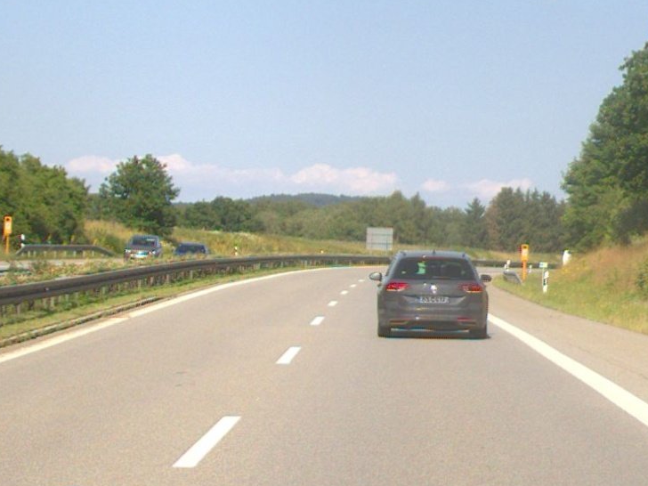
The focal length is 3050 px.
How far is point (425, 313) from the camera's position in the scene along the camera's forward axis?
47.0 m

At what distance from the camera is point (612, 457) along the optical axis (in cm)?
2151

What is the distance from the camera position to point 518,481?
19072 millimetres

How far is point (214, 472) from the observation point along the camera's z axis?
1969 centimetres

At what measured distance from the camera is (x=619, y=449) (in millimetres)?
22138

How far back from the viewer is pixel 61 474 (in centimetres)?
1951

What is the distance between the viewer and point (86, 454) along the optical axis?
70.6 ft

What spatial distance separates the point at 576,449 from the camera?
22.1 metres
